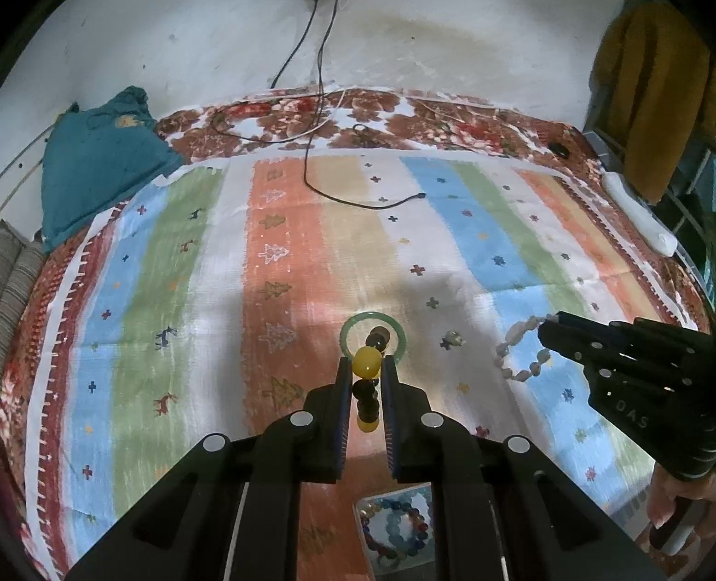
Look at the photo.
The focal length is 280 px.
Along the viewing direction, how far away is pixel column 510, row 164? roughly 66.2 centimetres
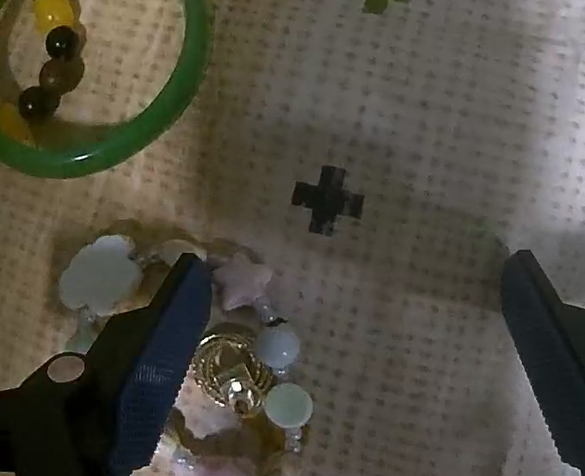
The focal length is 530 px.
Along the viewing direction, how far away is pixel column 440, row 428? roughly 11.3 centimetres
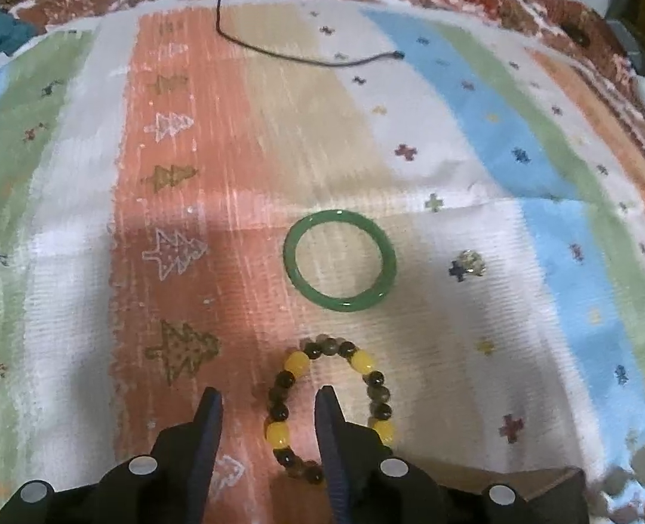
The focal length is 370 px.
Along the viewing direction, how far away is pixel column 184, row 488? roughly 6.1 centimetres
